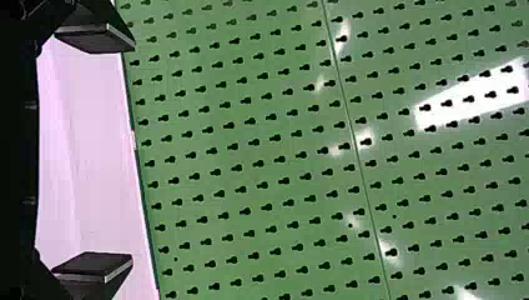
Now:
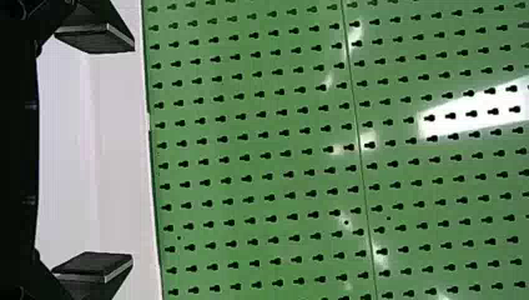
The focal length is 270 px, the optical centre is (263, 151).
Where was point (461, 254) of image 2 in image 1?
[474, 247]
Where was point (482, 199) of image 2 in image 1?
[490, 186]
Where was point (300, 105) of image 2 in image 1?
[288, 108]
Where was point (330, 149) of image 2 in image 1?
[324, 150]
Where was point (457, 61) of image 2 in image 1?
[447, 47]
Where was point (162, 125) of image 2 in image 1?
[148, 143]
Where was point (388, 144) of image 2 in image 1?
[385, 139]
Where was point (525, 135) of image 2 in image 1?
[527, 116]
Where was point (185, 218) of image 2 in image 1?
[181, 238]
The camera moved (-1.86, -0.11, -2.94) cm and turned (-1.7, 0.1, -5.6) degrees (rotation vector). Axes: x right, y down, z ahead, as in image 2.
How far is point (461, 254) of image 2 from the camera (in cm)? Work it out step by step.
In image 1: (474, 247)
Lens distortion: small
Without the rotation = (474, 247) rotated by (1.7, -0.1, 5.6) degrees = (461, 258)
Shift in y = 258 - 254 = 4 px, too small to triangulate
Estimated depth ≈ 62.7 cm
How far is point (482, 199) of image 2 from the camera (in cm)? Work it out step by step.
In image 1: (490, 186)
Lens distortion: small
Without the rotation = (490, 186) rotated by (1.7, -0.1, 5.6) degrees = (484, 200)
Shift in x = 484 - 482 = 2 px, too small to triangulate
Estimated depth ≈ 64.4 cm
